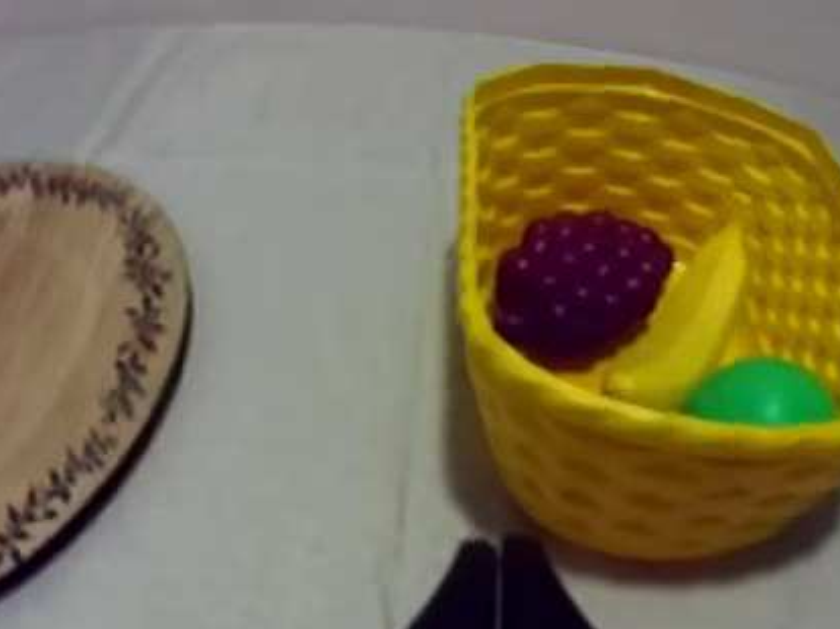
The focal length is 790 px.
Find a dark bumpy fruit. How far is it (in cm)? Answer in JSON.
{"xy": [585, 268], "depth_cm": 35.0}
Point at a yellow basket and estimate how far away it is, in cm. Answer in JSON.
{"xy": [656, 485], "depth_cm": 24.6}
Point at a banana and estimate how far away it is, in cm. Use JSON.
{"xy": [660, 366], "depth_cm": 33.3}
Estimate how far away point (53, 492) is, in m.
0.273
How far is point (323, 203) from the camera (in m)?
0.427
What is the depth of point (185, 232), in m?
0.398
